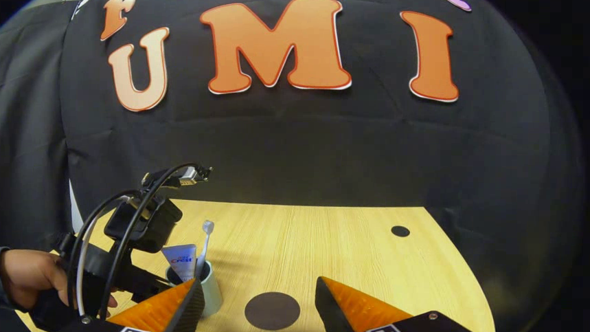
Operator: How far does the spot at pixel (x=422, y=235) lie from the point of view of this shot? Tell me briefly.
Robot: The depth is 19.3 inches.
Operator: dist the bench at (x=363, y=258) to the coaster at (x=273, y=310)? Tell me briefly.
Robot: It comes to 9.3 inches.
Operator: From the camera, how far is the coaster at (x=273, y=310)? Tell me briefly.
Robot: About 12.0 inches.
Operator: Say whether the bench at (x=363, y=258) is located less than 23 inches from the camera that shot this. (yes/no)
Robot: yes
